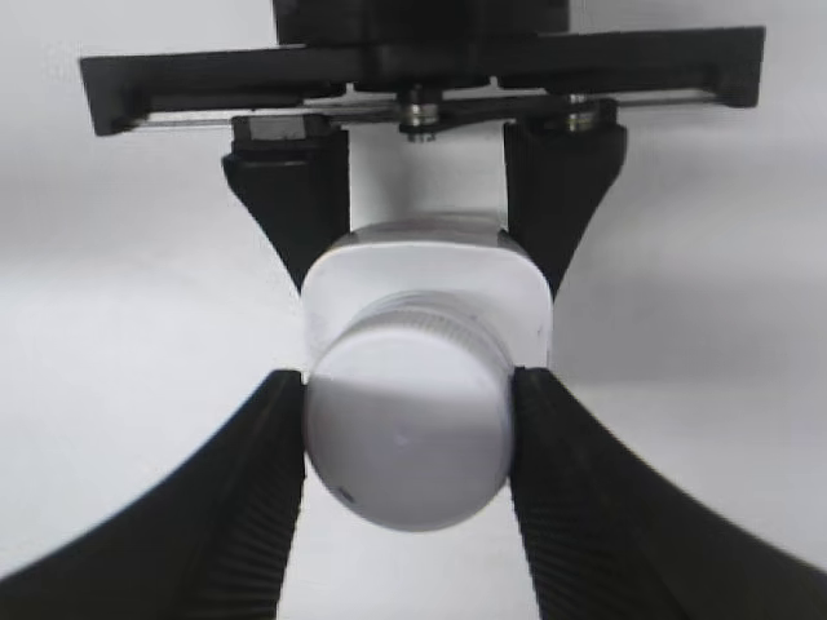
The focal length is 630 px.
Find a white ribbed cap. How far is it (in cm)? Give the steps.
Pixel: (406, 443)
Edge pixels: (305, 412), (511, 412)
Apparent size = 511 - 305 = 206 px
Physical size ≈ 3.7 cm
Depth = focal length * physical size / apparent size = 630 * 3.7 / 206 = 11.3 cm
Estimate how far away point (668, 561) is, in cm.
6.4
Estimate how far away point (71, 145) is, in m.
0.24
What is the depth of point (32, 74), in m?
0.24
